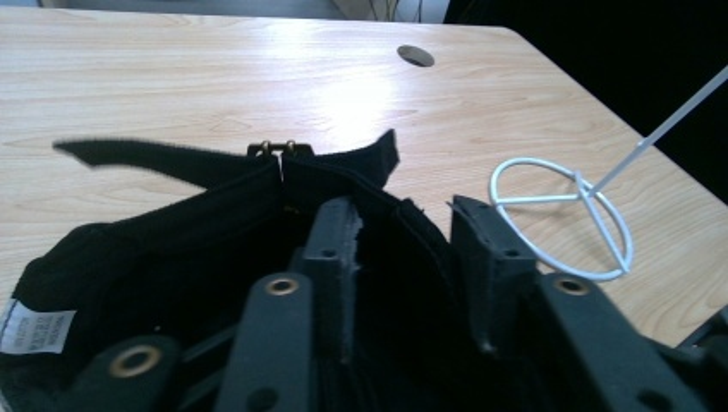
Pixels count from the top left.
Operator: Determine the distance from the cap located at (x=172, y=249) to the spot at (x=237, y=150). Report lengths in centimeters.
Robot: I'd say 19.5 cm.
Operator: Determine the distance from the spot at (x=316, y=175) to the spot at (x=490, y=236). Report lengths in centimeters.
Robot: I'd say 5.4 cm.
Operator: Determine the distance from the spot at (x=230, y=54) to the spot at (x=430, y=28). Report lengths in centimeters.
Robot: I'd say 29.6 cm.
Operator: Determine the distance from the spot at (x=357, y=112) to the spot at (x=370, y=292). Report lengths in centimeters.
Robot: I'd say 26.2 cm.
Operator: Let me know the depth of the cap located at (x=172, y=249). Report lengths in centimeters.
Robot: It's about 10.2 cm away.
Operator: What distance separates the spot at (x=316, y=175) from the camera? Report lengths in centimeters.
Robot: 11.1 cm from the camera.
